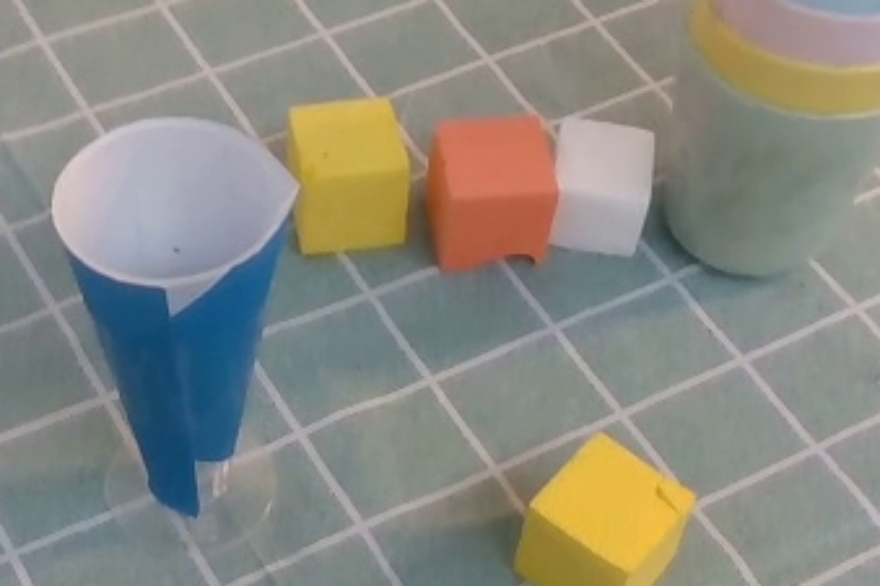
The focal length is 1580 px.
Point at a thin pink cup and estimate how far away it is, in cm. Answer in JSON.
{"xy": [831, 19], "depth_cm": 43.8}
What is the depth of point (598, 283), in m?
0.541
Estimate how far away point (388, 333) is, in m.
0.523
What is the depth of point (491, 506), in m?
0.490
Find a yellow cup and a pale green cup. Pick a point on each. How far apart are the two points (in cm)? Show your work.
Yellow cup: at (816, 76), depth ≈ 45.4 cm
Pale green cup: at (774, 180), depth ≈ 49.4 cm
Gap across the image ≈ 2.1 cm
Depth gap = 49.4 − 45.4 = 4.0 cm
Distance = √(gap across the image² + depth gap²) = √(2.1² + 4.0²) = 4.5 cm
